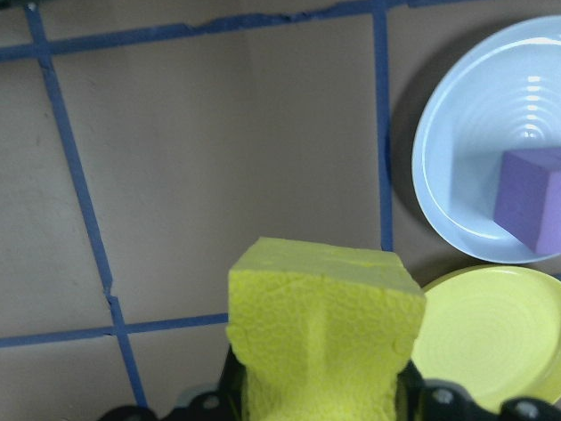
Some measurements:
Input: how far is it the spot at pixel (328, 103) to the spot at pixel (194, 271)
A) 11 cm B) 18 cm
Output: B
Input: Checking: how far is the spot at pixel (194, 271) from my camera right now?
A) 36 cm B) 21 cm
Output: A
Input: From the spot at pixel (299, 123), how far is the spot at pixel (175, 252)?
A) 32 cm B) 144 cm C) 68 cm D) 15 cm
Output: D
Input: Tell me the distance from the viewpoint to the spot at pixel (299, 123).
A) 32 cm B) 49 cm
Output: A
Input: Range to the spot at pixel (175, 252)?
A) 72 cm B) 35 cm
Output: B
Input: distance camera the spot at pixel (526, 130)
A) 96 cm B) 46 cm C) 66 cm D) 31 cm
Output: D
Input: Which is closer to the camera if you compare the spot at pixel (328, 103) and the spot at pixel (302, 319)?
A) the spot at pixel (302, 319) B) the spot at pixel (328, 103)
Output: A
